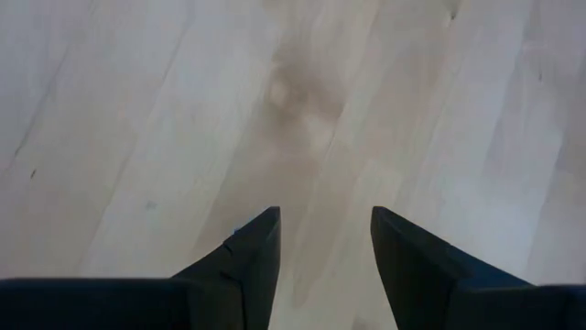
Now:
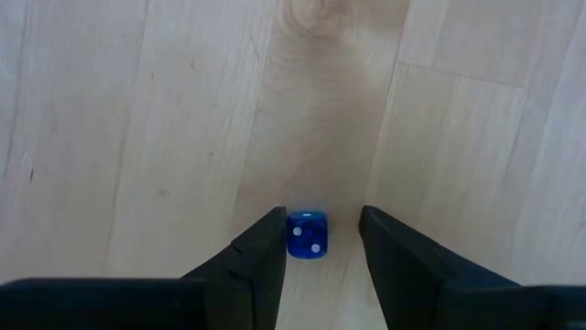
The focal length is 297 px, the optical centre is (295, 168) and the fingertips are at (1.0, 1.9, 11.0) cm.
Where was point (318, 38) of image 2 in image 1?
[285, 114]
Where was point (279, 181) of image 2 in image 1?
[244, 208]
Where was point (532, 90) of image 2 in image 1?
[403, 177]
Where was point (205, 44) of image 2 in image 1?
[206, 104]
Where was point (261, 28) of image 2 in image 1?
[247, 101]
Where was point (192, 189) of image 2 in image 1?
[175, 206]
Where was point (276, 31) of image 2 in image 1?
[257, 105]
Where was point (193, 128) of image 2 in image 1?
[185, 161]
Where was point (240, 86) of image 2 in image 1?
[225, 137]
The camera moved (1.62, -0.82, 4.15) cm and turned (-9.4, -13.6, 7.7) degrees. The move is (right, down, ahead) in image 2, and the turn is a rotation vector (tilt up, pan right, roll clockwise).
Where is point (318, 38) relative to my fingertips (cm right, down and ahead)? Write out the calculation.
Same point in image 1: (285, 114)
Lens distortion: small
Without the rotation = (285, 114) rotated by (9.4, 13.6, -7.7) degrees = (346, 57)
Parallax in x = 346 - 318 = 28 px
Pixels from centre = 346 - 295 = 51 px
Depth = (focal length * move right - pixels from centre * move ahead) / parallax = (297 * 1.62 - 51 * 4.15) / 28 = (481.14 - 211.65) / 28 = 269.49 / 28 = 9.6 cm
Right of the camera = (x - centre x) * depth / focal length = (318 - 295) * 9.6 / 297 = 0.7 cm
Down from the camera = (y - centre y) * depth / focal length = (38 - 168) * 9.6 / 297 = -4.2 cm
From the fingertips = (right, down, depth) - fingertips = (0.7, -4.2, 9.6) - (1.0, 1.9, 11.0) = (-0.3, -6.1, -1.4) cm
Would the fingertips close on that exact spot? no
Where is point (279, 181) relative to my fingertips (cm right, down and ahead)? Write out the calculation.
Same point in image 1: (244, 208)
Lens distortion: small
Without the rotation = (244, 208) rotated by (9.4, 13.6, -7.7) degrees = (318, 160)
Parallax in x = 318 - 279 = 39 px
Pixels from centre = 318 - 295 = 23 px
Depth = (focal length * move right - pixels from centre * move ahead) / parallax = (297 * 1.62 - 23 * 4.15) / 39 = (481.14 - 95.45) / 39 = 385.69 / 39 = 9.9 cm
Right of the camera = (x - centre x) * depth / focal length = (279 - 295) * 9.9 / 297 = -0.5 cm
Down from the camera = (y - centre y) * depth / focal length = (181 - 168) * 9.9 / 297 = 0.4 cm
From the fingertips = (right, down, depth) - fingertips = (-0.5, 0.4, 9.9) - (1.0, 1.9, 11.0) = (-1.5, -1.5, -1.1) cm
Would the fingertips close on that exact spot? maybe
